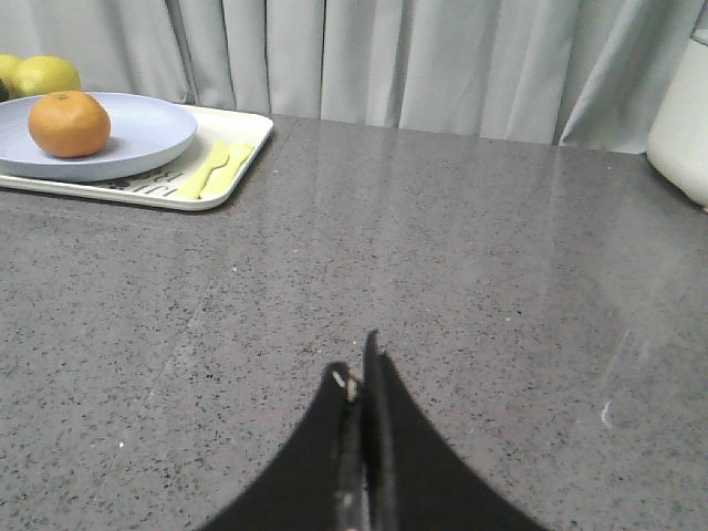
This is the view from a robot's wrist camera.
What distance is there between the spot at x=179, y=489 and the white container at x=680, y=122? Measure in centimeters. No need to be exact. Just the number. 62
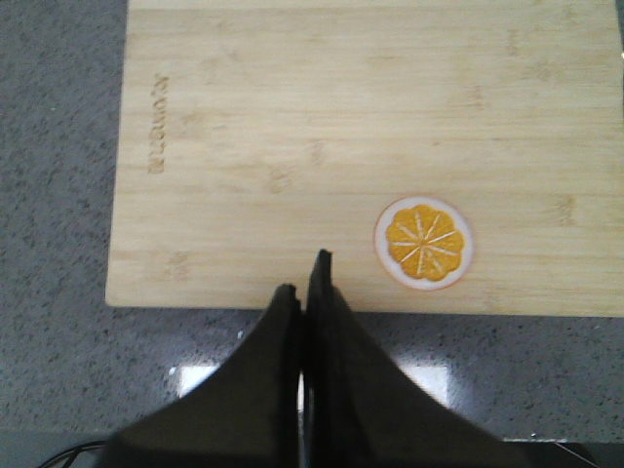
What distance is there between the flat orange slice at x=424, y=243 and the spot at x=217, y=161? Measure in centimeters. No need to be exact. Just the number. 14
